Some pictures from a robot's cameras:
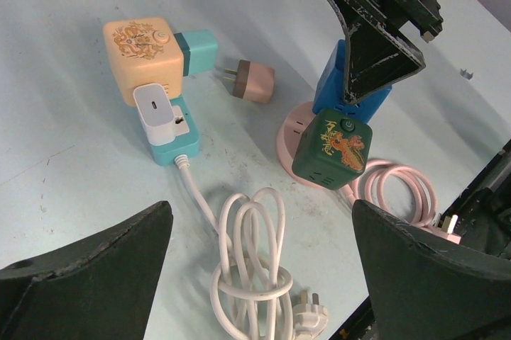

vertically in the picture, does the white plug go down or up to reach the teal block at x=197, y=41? Up.
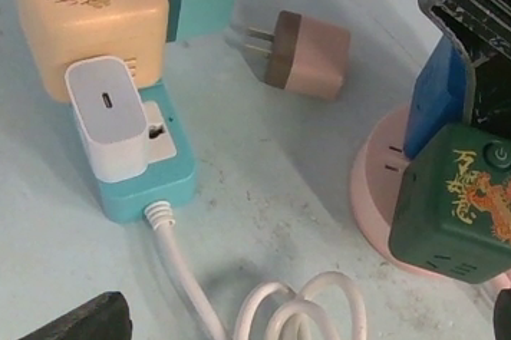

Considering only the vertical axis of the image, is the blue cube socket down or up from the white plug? Down.
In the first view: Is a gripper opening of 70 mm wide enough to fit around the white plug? Yes.
